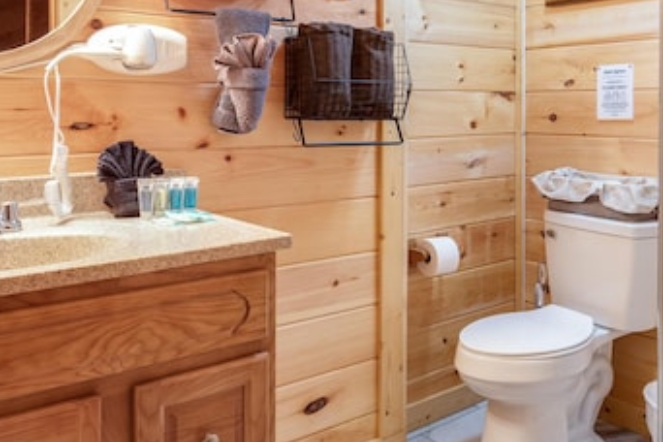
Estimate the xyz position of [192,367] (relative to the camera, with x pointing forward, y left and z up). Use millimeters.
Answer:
(1269, 244, -264)

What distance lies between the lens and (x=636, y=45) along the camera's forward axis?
2.28 meters

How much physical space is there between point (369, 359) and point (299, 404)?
29 cm

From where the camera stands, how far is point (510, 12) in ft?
8.82

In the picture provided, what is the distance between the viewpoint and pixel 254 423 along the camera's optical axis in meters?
1.34

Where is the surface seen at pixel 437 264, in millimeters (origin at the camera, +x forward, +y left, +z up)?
(2319, -364, -149)

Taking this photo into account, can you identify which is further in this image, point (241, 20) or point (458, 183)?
point (458, 183)

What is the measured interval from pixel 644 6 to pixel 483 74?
2.04ft

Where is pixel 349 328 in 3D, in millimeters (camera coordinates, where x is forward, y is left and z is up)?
(2164, -63, -339)

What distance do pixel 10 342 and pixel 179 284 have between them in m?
0.27

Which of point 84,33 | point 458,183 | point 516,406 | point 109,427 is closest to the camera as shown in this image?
point 109,427

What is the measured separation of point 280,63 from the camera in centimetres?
197

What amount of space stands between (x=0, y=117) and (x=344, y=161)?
2.99 feet

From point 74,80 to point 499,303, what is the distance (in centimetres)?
181

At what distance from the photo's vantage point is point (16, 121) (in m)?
1.59

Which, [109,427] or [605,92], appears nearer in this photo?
[109,427]

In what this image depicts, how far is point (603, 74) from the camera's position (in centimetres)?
239

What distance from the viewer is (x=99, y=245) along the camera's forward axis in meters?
1.42

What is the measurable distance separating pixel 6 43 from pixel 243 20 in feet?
1.70

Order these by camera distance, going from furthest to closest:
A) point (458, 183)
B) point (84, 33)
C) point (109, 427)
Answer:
1. point (458, 183)
2. point (84, 33)
3. point (109, 427)

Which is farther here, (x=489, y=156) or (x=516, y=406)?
(x=489, y=156)

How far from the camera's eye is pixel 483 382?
1.98 m

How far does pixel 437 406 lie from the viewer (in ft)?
8.51
